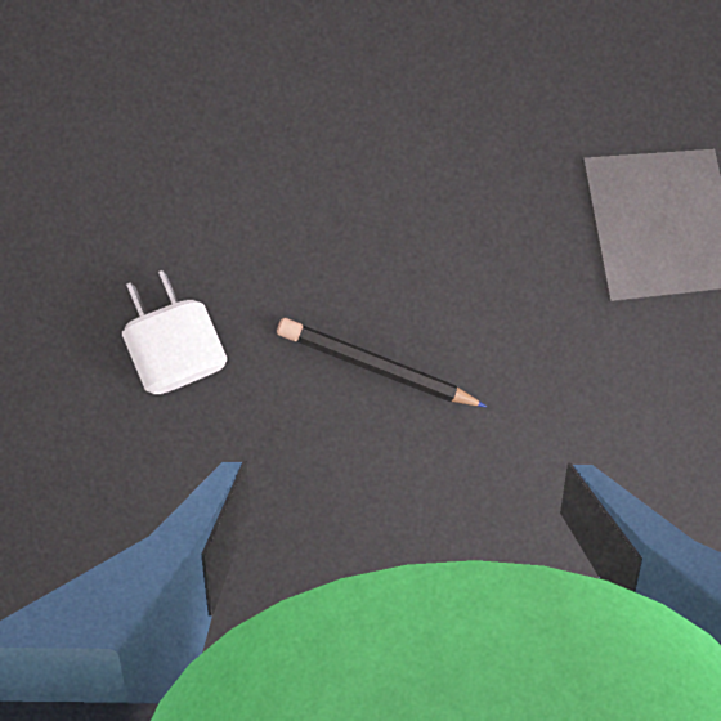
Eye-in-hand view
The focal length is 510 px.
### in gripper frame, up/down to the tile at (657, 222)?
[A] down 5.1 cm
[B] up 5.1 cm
B

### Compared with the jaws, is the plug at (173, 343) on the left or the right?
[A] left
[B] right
A

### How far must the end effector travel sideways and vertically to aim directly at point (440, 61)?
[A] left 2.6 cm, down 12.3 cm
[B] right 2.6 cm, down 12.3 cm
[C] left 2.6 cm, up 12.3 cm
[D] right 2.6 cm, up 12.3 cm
D

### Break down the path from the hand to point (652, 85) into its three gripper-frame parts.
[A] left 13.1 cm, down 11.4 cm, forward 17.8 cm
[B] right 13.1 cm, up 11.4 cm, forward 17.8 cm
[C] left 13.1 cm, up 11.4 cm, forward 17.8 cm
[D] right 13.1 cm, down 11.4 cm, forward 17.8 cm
B

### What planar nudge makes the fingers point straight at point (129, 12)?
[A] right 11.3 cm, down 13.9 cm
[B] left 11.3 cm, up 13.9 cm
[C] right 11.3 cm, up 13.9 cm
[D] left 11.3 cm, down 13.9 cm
B

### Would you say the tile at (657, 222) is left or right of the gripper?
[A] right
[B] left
A

